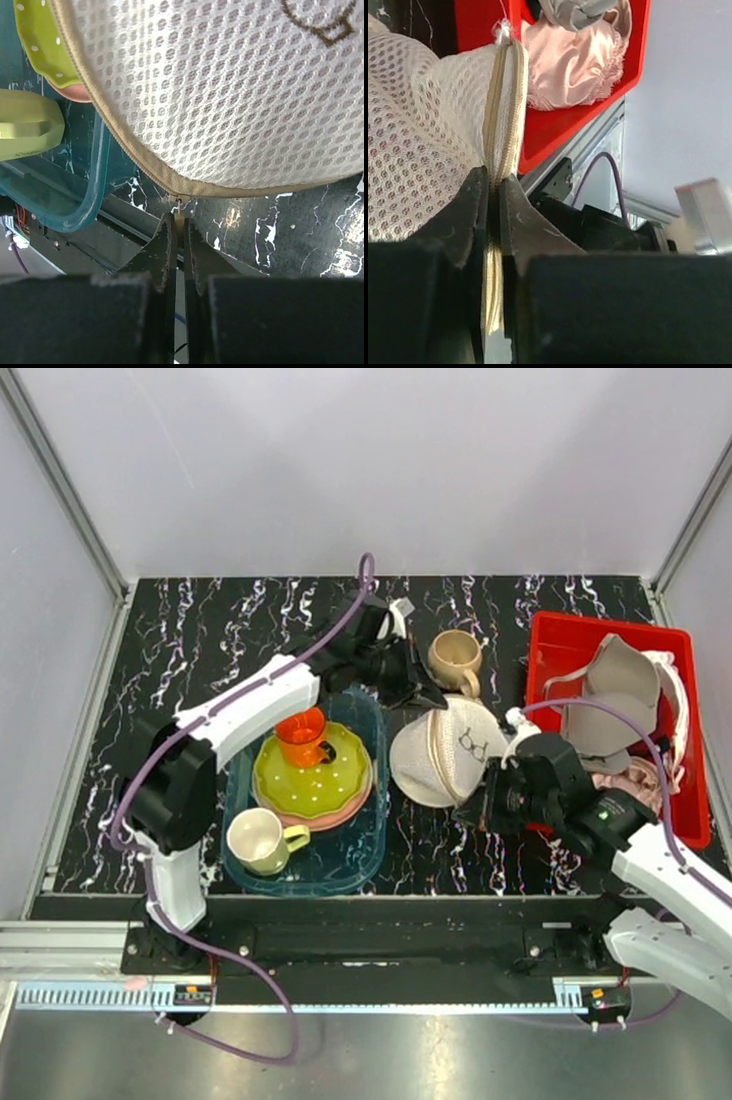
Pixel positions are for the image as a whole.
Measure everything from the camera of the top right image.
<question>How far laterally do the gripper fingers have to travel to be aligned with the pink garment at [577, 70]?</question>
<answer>Right by 3.3 inches.</answer>
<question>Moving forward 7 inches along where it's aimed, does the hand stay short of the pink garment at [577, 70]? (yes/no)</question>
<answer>Yes.</answer>
